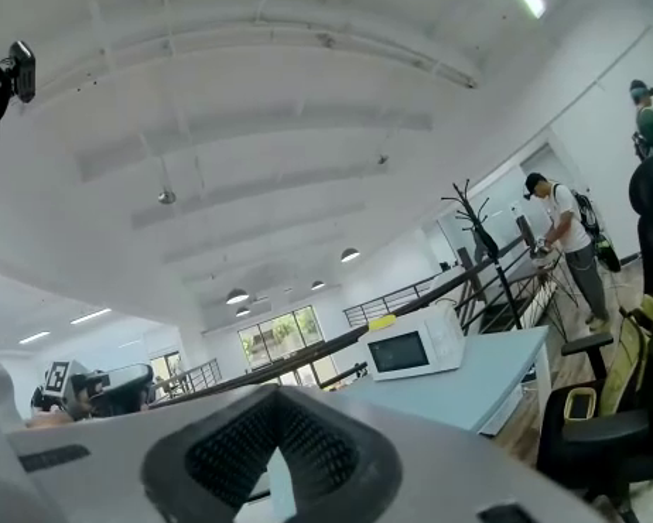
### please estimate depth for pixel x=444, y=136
394.2 cm or so.

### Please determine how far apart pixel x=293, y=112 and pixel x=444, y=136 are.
They're about 322.4 cm apart.

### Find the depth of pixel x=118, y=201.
Estimated at 212.2 cm.

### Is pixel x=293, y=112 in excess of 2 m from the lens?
yes

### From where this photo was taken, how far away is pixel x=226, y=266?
That's 536.9 cm.

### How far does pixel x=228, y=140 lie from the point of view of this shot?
That's 244.1 cm.

